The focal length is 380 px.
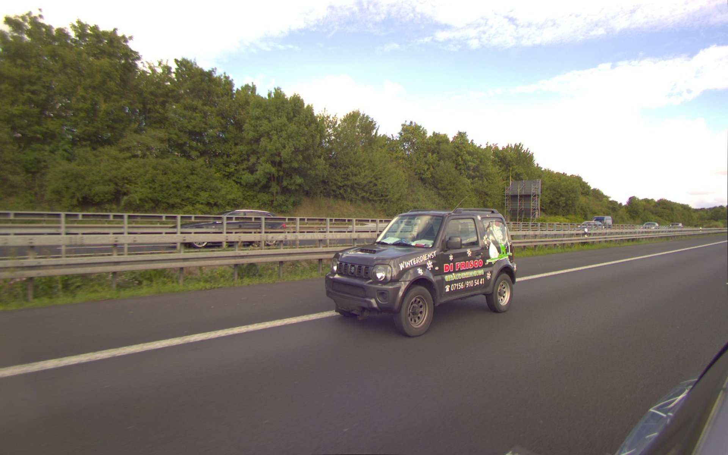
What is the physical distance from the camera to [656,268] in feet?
43.6

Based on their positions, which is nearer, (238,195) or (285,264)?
(285,264)

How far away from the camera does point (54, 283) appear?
27.3 feet

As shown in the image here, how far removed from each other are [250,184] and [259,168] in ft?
9.13

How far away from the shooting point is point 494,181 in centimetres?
5967

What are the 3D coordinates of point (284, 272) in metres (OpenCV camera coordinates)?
(-2.20, 1.38, 11.10)

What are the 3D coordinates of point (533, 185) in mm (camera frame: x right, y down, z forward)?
(27006, -5553, 58226)

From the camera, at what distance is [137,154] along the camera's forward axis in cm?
2837

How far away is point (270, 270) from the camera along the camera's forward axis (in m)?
11.0

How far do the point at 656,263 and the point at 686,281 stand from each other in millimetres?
5437

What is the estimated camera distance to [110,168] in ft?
83.6

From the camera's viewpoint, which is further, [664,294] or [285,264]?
[285,264]

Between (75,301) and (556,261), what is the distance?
15699 millimetres

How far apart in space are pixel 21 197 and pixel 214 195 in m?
11.3

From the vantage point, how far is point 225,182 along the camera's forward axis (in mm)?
31381

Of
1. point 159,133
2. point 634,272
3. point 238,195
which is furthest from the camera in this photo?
point 238,195

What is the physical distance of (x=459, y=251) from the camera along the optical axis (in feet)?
18.6

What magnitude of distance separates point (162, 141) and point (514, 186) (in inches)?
2020

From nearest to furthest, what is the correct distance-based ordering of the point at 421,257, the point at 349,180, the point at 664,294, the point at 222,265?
the point at 421,257 < the point at 664,294 < the point at 222,265 < the point at 349,180

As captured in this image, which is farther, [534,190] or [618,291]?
[534,190]

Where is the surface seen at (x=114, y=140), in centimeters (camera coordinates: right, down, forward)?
(-1883, -611, 2893)

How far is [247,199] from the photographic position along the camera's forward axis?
3262 centimetres

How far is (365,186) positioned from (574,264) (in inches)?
1143
